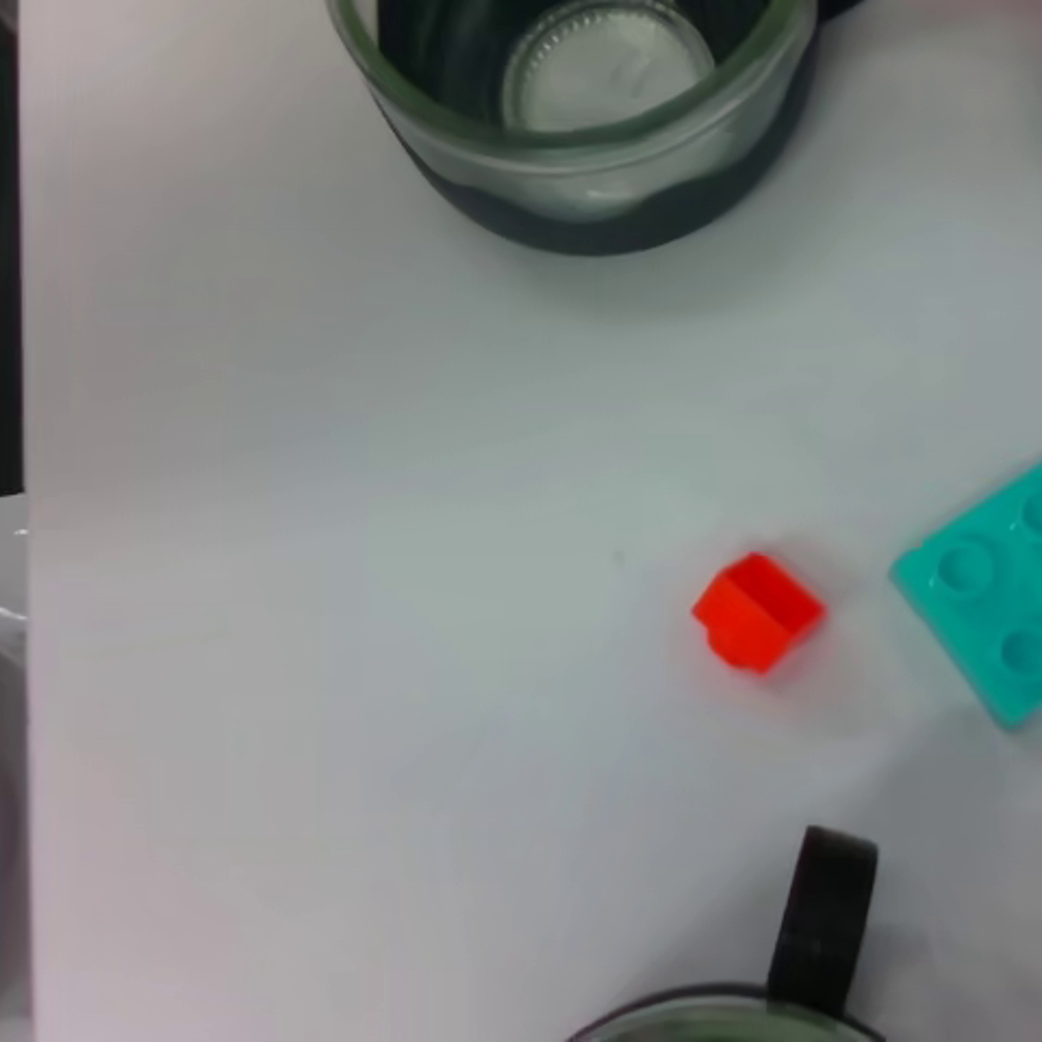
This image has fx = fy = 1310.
Can I get the width of the small red plastic block seen at [756, 608] (cm)?

approx. 1.8 cm

I'd like the distance from the camera to the small red plastic block seen at [756, 608]. Report lengths in cm.

approx. 20.9 cm

